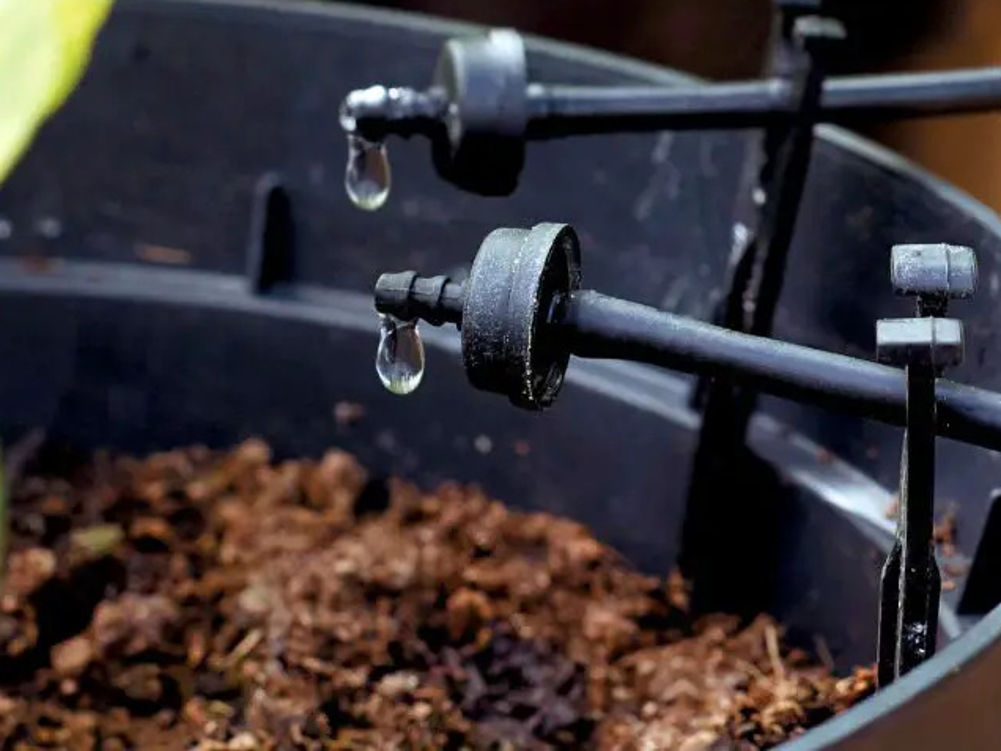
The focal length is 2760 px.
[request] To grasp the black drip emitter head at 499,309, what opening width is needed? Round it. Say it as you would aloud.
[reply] two centimetres
